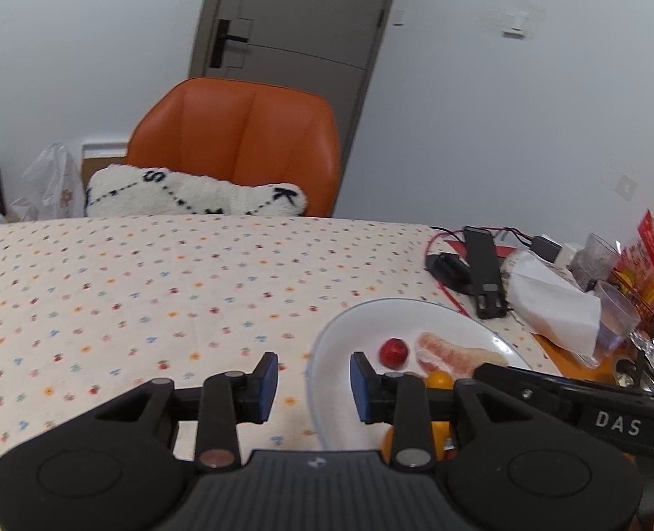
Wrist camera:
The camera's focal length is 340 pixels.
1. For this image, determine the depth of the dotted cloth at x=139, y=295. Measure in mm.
265 mm
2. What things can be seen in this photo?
Table, patterned tablecloth, plate, fruit, chair, cushion, door, plastic cups, cables, gripper
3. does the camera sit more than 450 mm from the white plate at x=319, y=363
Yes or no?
No
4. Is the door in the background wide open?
No, the door is closed.
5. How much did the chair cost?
Can't tell from the photo
